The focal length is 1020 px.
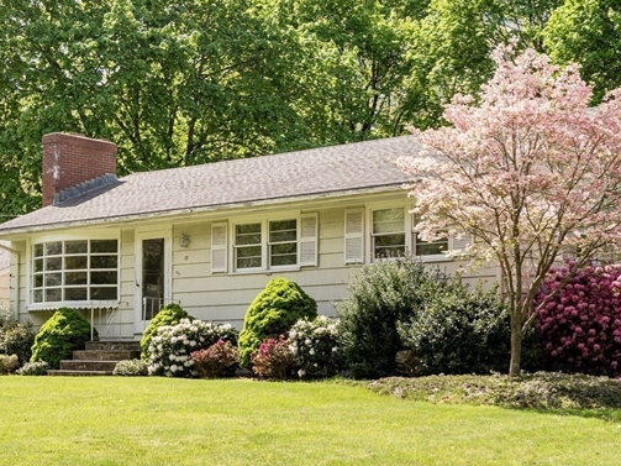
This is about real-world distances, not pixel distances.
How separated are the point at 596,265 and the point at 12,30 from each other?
21.1 m

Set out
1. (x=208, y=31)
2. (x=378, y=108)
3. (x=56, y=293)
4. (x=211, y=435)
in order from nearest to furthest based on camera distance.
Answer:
(x=211, y=435) → (x=56, y=293) → (x=208, y=31) → (x=378, y=108)

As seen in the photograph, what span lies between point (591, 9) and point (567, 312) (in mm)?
16868

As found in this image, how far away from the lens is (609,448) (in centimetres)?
961

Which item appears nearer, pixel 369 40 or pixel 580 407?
pixel 580 407

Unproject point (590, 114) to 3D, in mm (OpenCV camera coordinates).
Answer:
(3757, -1592, 13714)

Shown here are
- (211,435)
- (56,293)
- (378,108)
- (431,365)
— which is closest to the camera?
(211,435)

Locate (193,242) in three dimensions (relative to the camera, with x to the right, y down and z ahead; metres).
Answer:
(-2.50, 0.21, 21.80)

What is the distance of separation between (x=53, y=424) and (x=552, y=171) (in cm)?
729

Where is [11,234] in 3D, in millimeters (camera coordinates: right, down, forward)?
(-7062, 25, 24068)

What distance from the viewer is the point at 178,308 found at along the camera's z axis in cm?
2098

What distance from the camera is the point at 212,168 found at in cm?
2510

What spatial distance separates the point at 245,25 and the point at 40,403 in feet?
74.7

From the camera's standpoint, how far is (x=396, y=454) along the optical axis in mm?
9087

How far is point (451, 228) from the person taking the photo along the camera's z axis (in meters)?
14.4

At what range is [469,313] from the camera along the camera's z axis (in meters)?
15.8

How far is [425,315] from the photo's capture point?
16.0 metres

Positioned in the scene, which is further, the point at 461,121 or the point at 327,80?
the point at 327,80

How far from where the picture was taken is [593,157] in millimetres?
13508

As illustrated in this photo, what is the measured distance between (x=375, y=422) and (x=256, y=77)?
24.6 meters

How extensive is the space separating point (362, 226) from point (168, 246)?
196 inches

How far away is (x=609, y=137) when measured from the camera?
527 inches

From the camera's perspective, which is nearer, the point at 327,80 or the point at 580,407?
the point at 580,407
